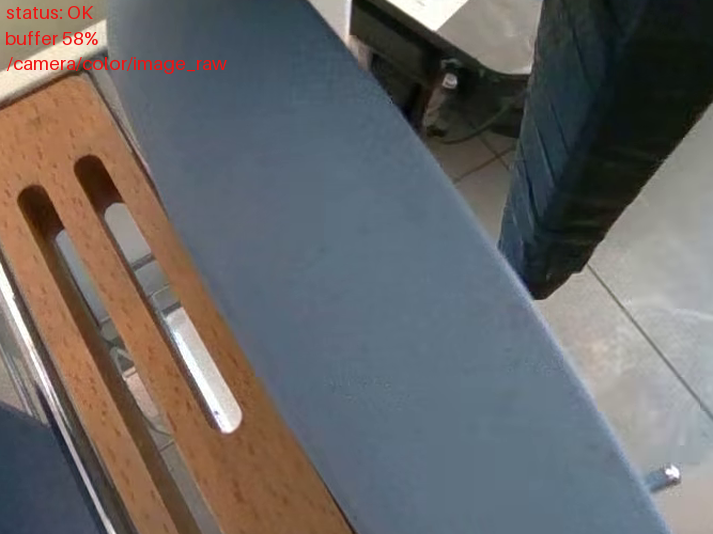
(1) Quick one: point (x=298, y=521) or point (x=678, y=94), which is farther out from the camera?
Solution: point (x=298, y=521)
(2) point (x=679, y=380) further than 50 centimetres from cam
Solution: yes
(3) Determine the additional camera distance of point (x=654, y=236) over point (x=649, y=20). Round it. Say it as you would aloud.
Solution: seventy-four centimetres
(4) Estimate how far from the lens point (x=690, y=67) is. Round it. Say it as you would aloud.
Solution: eight centimetres
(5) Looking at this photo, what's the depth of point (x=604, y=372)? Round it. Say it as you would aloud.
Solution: seventy-three centimetres
